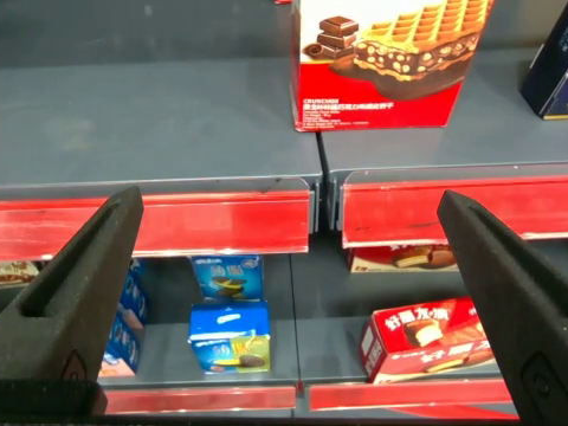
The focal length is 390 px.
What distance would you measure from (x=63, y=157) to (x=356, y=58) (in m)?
0.176

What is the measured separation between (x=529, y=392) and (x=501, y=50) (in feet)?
0.930

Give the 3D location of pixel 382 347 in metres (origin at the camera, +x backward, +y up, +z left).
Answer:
(-0.451, -0.155, -0.113)

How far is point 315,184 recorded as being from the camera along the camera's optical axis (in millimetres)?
217

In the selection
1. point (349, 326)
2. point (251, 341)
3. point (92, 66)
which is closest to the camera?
point (92, 66)

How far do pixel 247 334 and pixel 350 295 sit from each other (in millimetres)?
204

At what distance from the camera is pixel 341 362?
1.709 ft

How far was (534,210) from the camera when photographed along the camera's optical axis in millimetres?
223

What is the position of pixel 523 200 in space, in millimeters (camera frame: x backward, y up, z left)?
(-220, 7, -133)

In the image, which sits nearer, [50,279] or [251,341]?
[50,279]

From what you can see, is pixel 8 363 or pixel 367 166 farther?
pixel 367 166

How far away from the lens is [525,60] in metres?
0.284

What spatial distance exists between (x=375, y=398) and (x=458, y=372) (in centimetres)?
11.3

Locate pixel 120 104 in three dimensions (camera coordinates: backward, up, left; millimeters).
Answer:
(-252, 72, 110)

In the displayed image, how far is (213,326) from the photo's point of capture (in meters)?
0.435

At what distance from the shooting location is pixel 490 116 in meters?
0.244

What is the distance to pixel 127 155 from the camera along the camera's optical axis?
8.80 inches

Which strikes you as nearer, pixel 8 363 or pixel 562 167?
pixel 8 363

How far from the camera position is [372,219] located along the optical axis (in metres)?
0.222

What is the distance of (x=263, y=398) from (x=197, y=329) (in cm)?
16.2

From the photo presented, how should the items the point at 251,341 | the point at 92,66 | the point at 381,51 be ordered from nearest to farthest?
the point at 381,51 → the point at 92,66 → the point at 251,341

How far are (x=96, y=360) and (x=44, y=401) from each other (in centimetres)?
2.8

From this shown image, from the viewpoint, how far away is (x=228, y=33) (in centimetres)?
30.6
